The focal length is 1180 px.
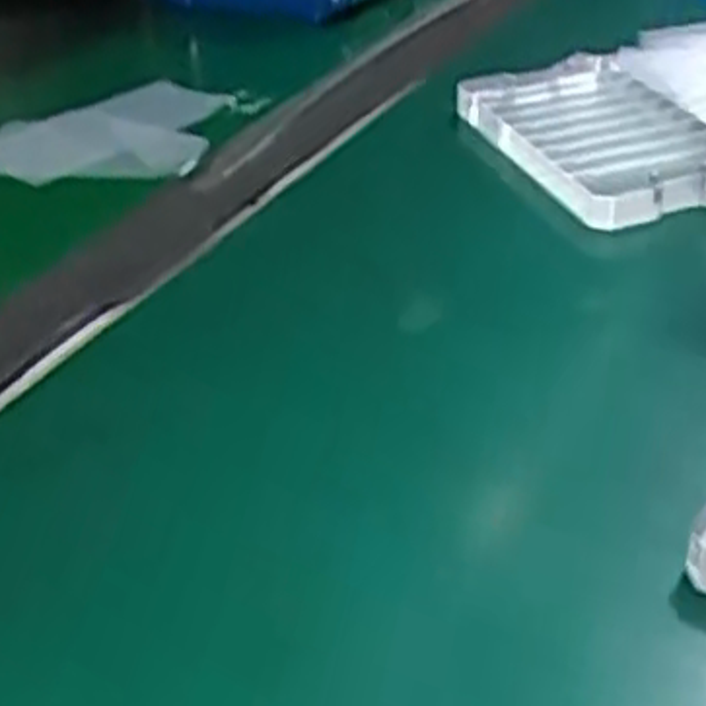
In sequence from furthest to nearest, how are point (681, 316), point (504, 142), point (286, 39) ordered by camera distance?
point (286, 39), point (504, 142), point (681, 316)

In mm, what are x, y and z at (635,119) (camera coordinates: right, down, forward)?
(106, -88, 442)

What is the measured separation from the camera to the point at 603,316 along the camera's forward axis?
1.156 ft

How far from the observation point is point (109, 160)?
18.96 inches

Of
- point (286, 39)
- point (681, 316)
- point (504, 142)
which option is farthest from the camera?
point (286, 39)

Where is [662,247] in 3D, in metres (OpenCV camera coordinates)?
(0.102, -0.035, 0.387)

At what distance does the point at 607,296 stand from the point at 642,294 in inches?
0.44

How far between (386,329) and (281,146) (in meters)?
0.135

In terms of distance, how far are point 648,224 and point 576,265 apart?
2.9cm

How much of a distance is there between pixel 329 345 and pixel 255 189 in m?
0.103

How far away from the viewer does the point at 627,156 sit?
420mm

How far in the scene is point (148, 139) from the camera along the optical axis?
1.574 ft

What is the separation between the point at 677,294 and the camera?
0.363 metres

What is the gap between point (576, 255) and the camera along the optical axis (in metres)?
0.393

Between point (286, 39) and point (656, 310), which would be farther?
point (286, 39)

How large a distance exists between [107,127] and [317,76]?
0.558 feet

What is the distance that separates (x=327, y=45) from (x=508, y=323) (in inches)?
11.83

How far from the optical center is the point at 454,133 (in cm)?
47.5

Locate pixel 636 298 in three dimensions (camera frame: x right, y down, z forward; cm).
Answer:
(8.7, -1.7, 35.9)

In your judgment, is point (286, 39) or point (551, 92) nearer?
point (551, 92)

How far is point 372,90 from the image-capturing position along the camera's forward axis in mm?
516

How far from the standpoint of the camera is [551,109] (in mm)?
454

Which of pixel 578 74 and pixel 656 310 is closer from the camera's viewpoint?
pixel 656 310
